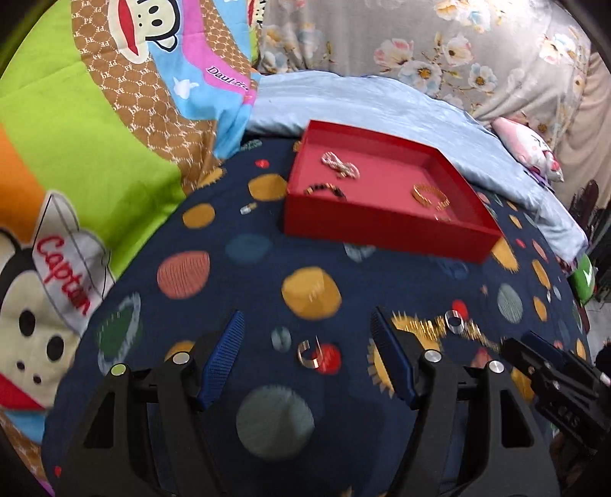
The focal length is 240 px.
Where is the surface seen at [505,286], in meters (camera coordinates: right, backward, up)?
(0.244, -0.207, -0.046)

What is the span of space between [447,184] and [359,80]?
0.870 m

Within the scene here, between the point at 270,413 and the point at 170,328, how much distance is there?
92 mm

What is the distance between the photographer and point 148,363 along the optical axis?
122 millimetres

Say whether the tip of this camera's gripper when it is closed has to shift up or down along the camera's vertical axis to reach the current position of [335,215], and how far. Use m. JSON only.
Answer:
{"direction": "up", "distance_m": 0.063}

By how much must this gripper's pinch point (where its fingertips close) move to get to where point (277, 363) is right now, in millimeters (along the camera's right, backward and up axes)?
(-19, -11, -41)

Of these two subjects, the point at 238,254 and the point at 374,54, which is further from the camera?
the point at 374,54

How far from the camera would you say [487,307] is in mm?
186

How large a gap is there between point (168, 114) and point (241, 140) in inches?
5.70

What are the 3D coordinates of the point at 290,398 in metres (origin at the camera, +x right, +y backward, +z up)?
(-0.010, -0.126, -0.094)

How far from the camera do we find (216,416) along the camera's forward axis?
110mm

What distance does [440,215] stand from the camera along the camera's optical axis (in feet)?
0.929

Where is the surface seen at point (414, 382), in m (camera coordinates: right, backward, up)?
(0.037, -0.064, -0.045)

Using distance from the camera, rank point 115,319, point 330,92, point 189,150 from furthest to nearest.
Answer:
point 330,92, point 189,150, point 115,319

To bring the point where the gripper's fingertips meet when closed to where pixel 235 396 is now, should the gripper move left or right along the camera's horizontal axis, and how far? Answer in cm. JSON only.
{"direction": "left", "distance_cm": 4.4}

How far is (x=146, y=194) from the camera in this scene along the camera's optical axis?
19.7 centimetres

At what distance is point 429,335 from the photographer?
16.5 cm

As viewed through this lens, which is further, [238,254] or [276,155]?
[276,155]

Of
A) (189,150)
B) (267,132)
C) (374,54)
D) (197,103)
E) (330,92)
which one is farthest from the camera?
(374,54)

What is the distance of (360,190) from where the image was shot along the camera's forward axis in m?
0.294

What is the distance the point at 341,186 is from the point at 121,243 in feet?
0.873

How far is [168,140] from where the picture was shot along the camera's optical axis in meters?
0.254

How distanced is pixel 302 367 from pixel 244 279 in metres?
0.083

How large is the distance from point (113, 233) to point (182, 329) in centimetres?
11.3

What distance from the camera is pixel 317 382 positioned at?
136 millimetres

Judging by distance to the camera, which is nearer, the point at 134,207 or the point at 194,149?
the point at 134,207

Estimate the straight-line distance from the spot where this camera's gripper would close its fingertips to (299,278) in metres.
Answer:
0.062
